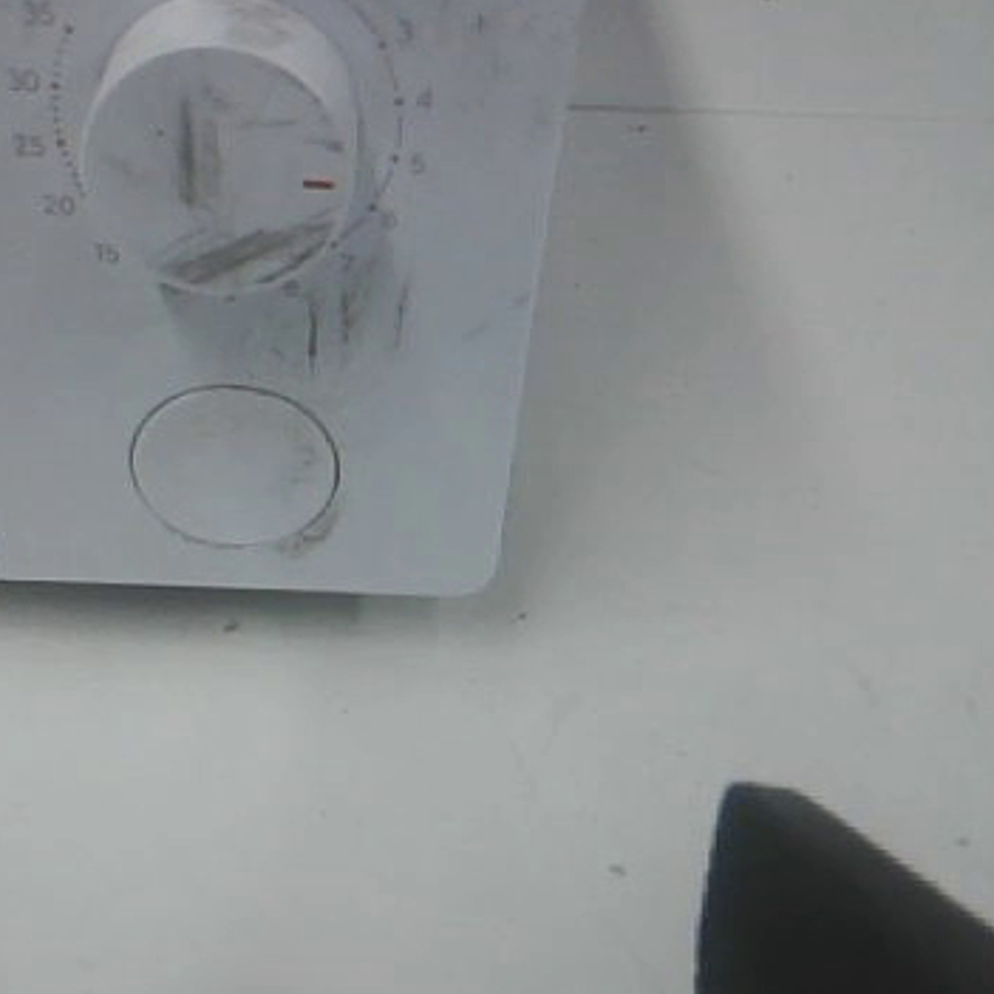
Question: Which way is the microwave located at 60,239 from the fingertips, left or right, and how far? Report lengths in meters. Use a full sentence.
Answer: The off-center distance of the microwave located at 60,239 from the gripper centerline is 0.034 m left.

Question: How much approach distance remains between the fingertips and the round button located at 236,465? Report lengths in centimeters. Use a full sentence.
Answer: The round button located at 236,465 lies ahead of the gripper tips, along the gripper axis, by 12.8 cm.

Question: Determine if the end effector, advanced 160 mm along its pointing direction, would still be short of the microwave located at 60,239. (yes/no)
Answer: No

